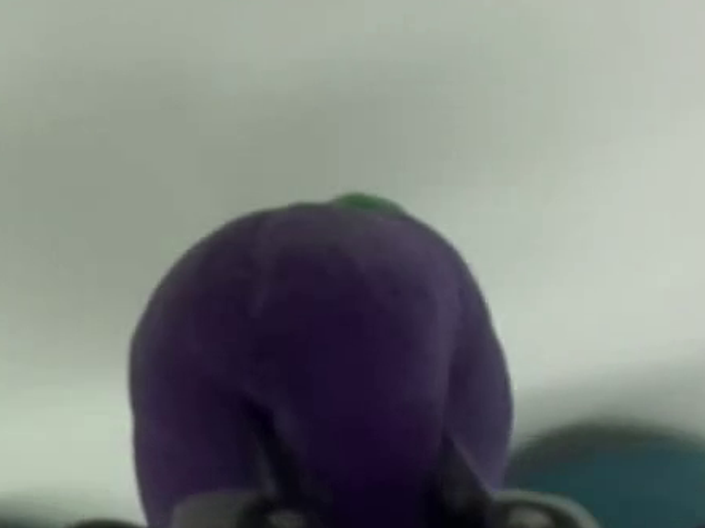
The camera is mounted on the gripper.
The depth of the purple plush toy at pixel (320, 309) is 152 mm.
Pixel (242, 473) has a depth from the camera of 153 mm.
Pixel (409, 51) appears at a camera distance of 262 mm.
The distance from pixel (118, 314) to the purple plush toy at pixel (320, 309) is 127 mm.
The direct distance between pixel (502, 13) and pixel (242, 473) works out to 143 mm.
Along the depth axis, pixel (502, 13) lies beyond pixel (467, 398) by 101 mm.
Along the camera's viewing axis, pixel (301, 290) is 153 mm out.
